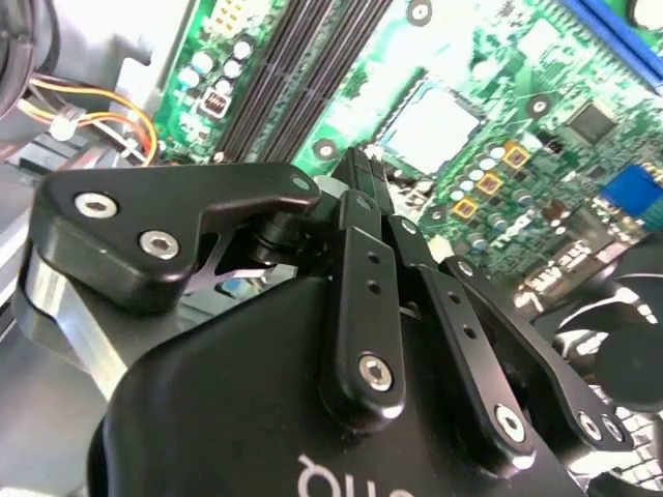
Point <47, 142> is at a depth of 21.4 centimeters.
The distance from the camera to point <656, 275> comes out to 18.3 centimeters.
Point <642, 56> is at a depth of 17.8 centimeters.
Looking at the board at <434, 123> and point <171, 240>, the one further back is the board at <434, 123>.
Point <95, 141> sits 19.3 centimeters from the camera.
The camera depth at point <246, 158> is 21.5 centimeters.
